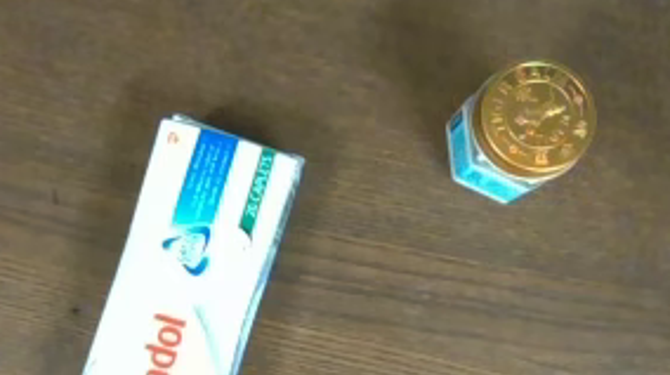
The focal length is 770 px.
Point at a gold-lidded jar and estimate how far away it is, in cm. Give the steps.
Position in the image: (522, 126)
Edge pixels: (478, 89), (562, 173)
Size in pixels = sqrt((562 - 478)**2 + (173 - 89)**2) = 119 px
True size ~ 3.9 cm
Depth = focal length * true size / size in pixels = 770 * 3.9 / 119 = 25.2 cm
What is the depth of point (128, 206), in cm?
29.6
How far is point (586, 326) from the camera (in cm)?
29.8
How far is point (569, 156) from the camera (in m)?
0.252
